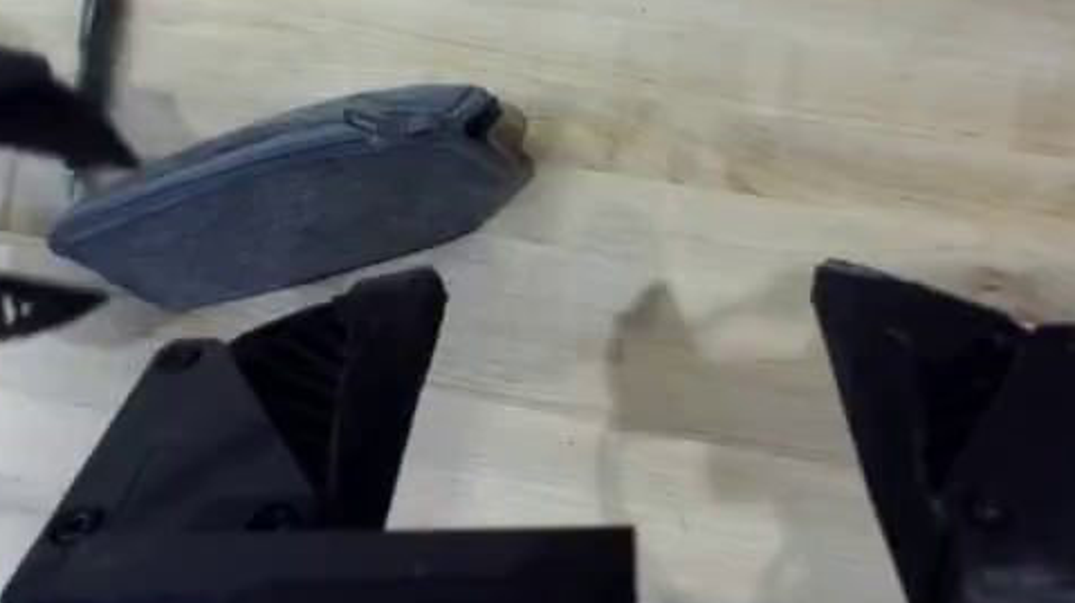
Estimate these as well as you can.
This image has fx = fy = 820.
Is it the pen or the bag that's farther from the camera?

pen

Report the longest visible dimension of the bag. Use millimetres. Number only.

240

